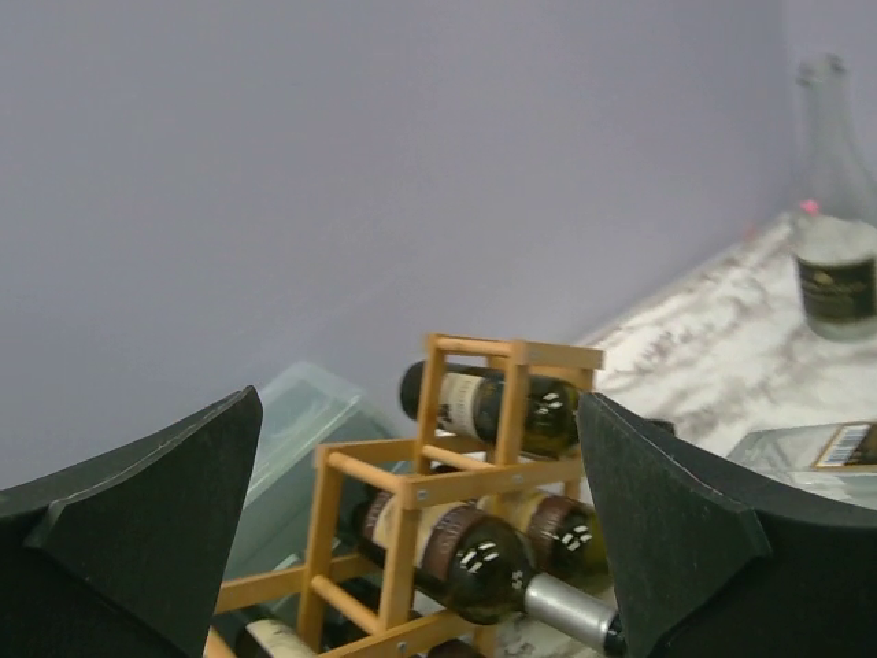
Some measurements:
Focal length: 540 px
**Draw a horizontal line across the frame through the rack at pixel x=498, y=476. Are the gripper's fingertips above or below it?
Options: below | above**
above

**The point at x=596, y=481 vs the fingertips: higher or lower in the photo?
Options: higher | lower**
lower

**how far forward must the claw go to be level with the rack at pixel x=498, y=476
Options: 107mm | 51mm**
107mm

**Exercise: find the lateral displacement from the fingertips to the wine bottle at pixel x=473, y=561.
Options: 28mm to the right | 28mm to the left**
28mm to the right

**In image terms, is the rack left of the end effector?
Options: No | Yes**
No

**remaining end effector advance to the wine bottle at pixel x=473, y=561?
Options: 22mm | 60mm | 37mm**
37mm

